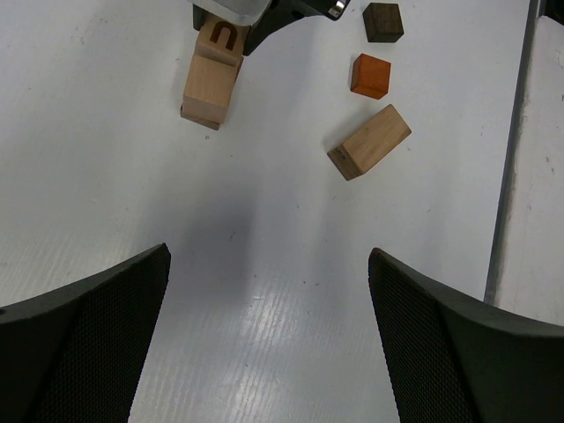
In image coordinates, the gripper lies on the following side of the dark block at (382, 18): left.
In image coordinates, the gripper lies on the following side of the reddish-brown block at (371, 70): left.
